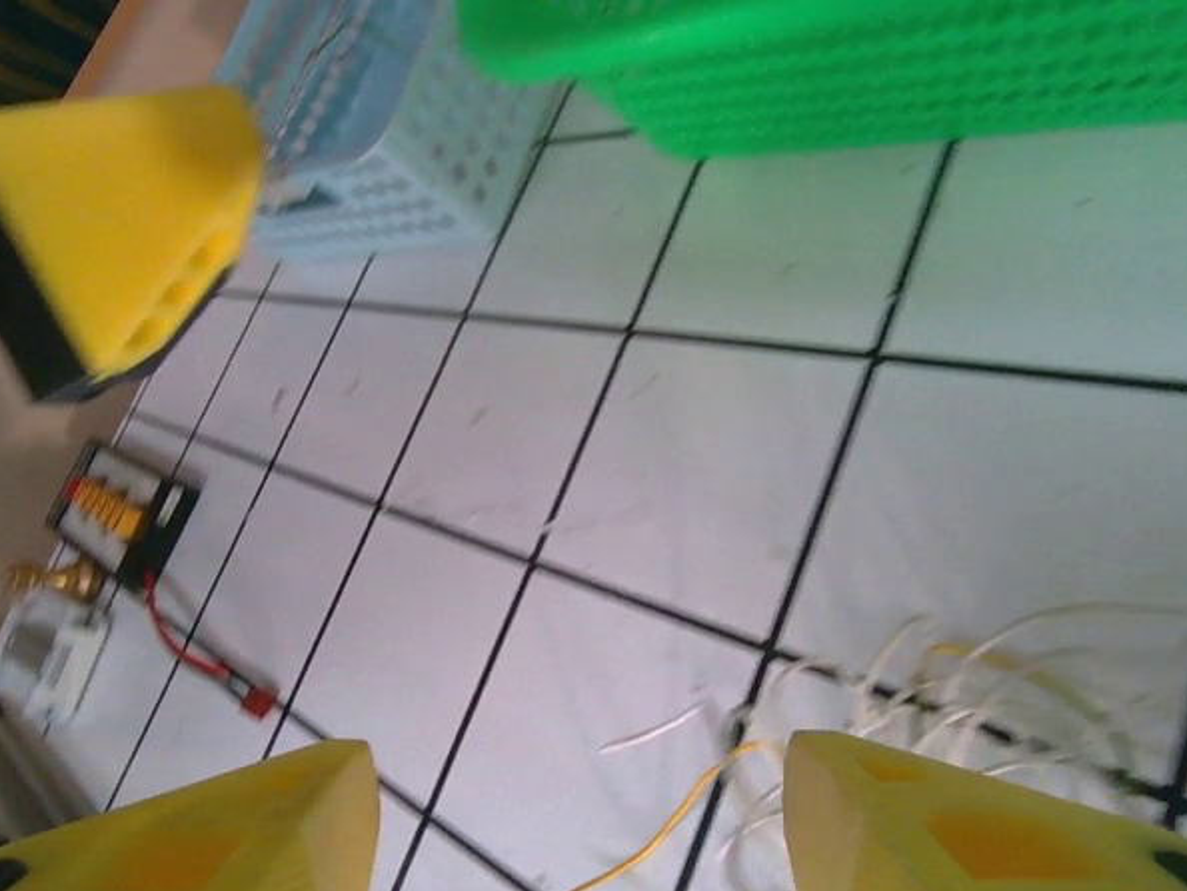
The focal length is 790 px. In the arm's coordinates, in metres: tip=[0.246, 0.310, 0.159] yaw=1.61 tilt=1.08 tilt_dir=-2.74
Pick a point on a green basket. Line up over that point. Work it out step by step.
Green basket: pixel (712, 78)
Where the gripper would land: (895, 852)
Error right in the image ≈ 0.007 m (as if seen from straight overhead; perspective puts the point's pixel left of the landing spot)
Error up in the image ≈ 0.226 m
Image right, in the arm's axes = (cos(yaw), sin(yaw)) = (cos(1.61), sin(1.61)) = (-0.039, 0.999)
Image up, in the arm's axes = (-sin(yaw), cos(yaw)) = (-0.999, -0.039)
Move = error right × image right + error up × image up = 0.007 × (-0.039, 0.999) + 0.226 × (-0.999, -0.039) = (-0.226, -0.002) m
Goal = tip + move = (0.246, 0.310) + (-0.226, -0.002) = (0.020, 0.308) m
Length of the move = √((-0.226)² + (-0.002)²) = 0.226 m
Lined up to begin with (within 0.02 m)? 0.226 ≥ 0.02, so no
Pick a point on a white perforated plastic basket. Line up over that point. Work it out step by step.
White perforated plastic basket: pixel (396, 150)
Where the gripper would land: (895, 852)
Error right in the image ≈ -0.125 m
Error up in the image ≈ 0.270 m
Image right, in the arm's axes = (cos(yaw), sin(yaw)) = (cos(1.61), sin(1.61)) = (-0.039, 0.999)
Image up, in the arm's axes = (-sin(yaw), cos(yaw)) = (-0.999, -0.039)
Move = error right × image right + error up × image up = -0.125 × (-0.039, 0.999) + 0.270 × (-0.999, -0.039) = (-0.265, -0.135) m
Goal = tip + move = (0.246, 0.310) + (-0.265, -0.135) = (-0.019, 0.175) m
Length of the move = √((-0.265)² + (-0.135)²) = 0.297 m
Lined up to begin with (within 0.02 m)? 0.297 ≥ 0.02, so no
